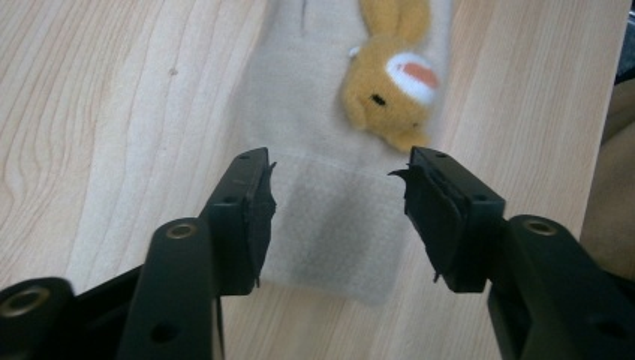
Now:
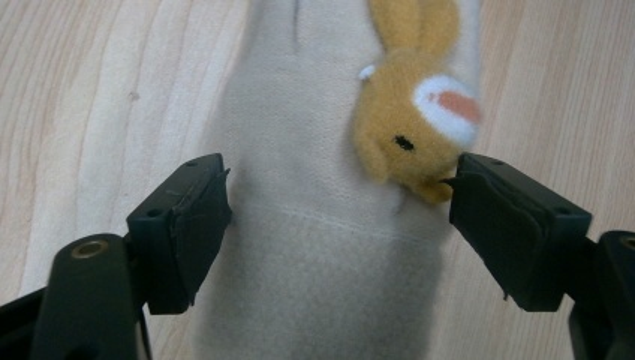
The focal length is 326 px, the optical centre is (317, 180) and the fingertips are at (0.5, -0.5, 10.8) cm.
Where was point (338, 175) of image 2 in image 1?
[331, 125]
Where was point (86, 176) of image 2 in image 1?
[133, 133]
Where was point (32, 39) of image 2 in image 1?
[95, 25]
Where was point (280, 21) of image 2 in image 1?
[292, 13]
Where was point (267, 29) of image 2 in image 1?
[282, 18]
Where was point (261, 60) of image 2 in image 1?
[276, 42]
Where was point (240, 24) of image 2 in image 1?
[259, 18]
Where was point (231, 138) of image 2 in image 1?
[250, 100]
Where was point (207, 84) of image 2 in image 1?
[232, 65]
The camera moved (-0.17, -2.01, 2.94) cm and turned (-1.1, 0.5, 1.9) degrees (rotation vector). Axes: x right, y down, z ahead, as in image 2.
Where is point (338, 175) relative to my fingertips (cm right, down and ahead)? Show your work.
Match in image 1: (331, 125)
Lens distortion: small
Corrected for the turn = (331, 125) rotated by (1.1, -0.5, -1.9) degrees = (326, 118)
Shift in y = 118 - 175 = -57 px
Pixels from centre = 118 - 180 = -62 px
Depth = (focal length * move down - pixels from centre * move ahead) / shift = (326 * (-2.01) - (-62) * 2.94) / (-57) = (-655.26 - (-182.28)) / (-57) = -472.98 / (-57) = 8.3 cm
Right of the camera = (x - centre x) * depth / focal length = (338 - 317) * 8.3 / 326 = 0.5 cm
Down from the camera = (y - centre y) * depth / focal length = (175 - 180) * 8.3 / 326 = -0.1 cm
From the fingertips = (right, down, depth) - fingertips = (0.5, -0.1, 8.3) - (0.5, -0.5, 10.8) = (0.0, 0.4, -2.5) cm
Is that point where the fingertips would close? yes
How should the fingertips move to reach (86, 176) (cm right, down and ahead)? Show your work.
Match in image 1: (133, 133)
Lens distortion: small
Corrected for the turn = (133, 133) rotated by (1.1, -0.5, -1.9) degrees = (127, 133)
Shift in y = 133 - 176 = -43 px
Pixels from centre = 133 - 180 = -47 px
Depth = (focal length * move down - pixels from centre * move ahead) / shift = (326 * (-2.01) - (-47) * 2.94) / (-43) = (-655.26 - (-138.18)) / (-43) = -517.08 / (-43) = 12.0 cm
Right of the camera = (x - centre x) * depth / focal length = (86 - 317) * 12.0 / 326 = -8.5 cm
Down from the camera = (y - centre y) * depth / focal length = (176 - 180) * 12.0 / 326 = -0.1 cm
From the fingertips = (right, down, depth) - fingertips = (-8.5, -0.1, 12.0) - (0.5, -0.5, 10.8) = (-9.0, 0.4, 1.2) cm
Is that point where the fingertips would close? no
